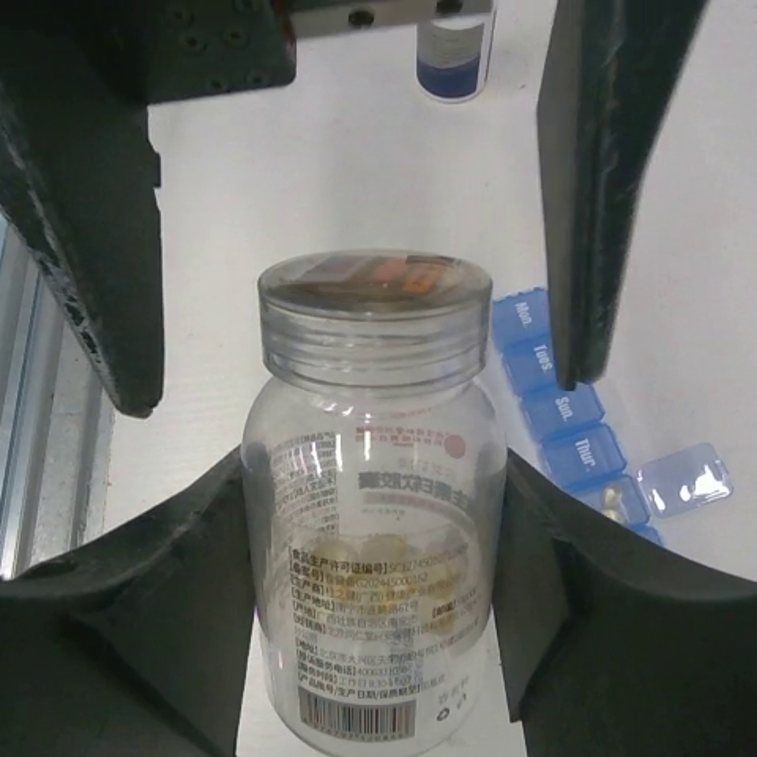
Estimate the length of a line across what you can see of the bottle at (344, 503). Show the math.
Physical span ≈ 4.6 cm
Opposite edges: (246, 503), (500, 503)
Span in the image = 500 - 246 = 254 px
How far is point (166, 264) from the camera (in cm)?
39.7
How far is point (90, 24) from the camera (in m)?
0.125
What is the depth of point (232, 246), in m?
0.399
